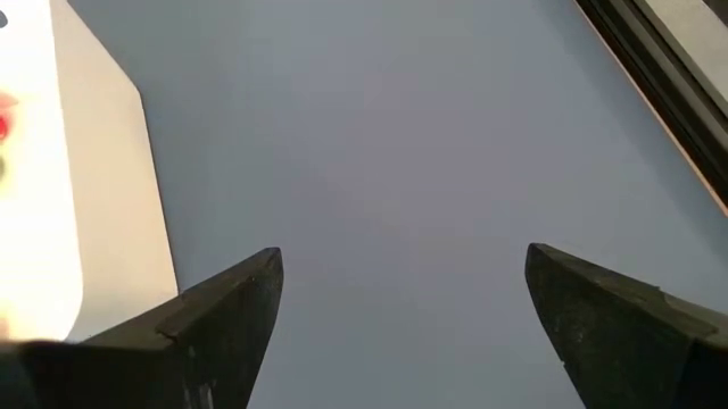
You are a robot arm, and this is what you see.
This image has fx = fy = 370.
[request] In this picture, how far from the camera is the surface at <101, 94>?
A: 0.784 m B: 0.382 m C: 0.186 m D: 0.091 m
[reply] C
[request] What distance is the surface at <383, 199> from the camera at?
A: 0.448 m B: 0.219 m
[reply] B
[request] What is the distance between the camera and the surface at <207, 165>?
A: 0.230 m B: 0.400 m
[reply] A
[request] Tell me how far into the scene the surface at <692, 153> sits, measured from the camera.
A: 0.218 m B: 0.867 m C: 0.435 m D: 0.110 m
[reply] A
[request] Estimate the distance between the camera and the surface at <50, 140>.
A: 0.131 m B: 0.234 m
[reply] B
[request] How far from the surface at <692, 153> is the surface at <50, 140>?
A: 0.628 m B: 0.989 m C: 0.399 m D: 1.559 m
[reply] C
